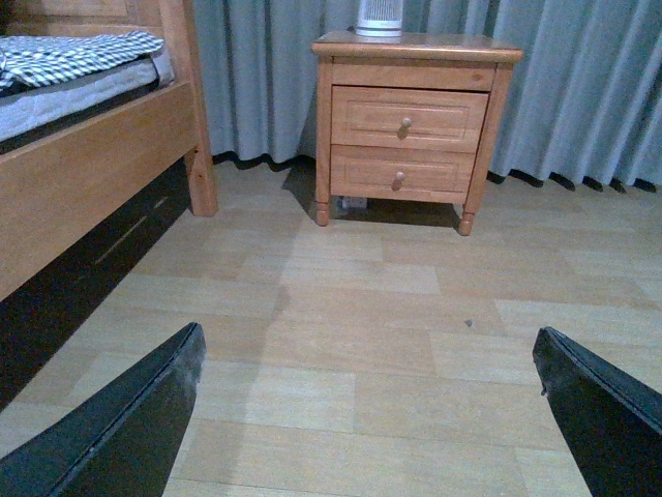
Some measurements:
For the nightstand @ (493,136) versus point (248,472), the deeper object is the nightstand @ (493,136).
The straight-line distance between the nightstand @ (493,136) and point (295,36) is 64.9 centimeters.
Relative to the camera, point (455,123) sits at a depth of 100.8 centimeters.
From where the picture was taken, point (295,36) is about 121.3 centimeters away.
The segment joining point (142,299) and point (455,123) has a length of 83.9 centimeters.
From where the picture was taken, point (142,299) is about 90.2 centimeters away.
The straight-line distance between point (248,472) and point (587,235) is 112.5 centimeters.
From the viewpoint of this photo, point (489,257) is 108.9 centimeters away.
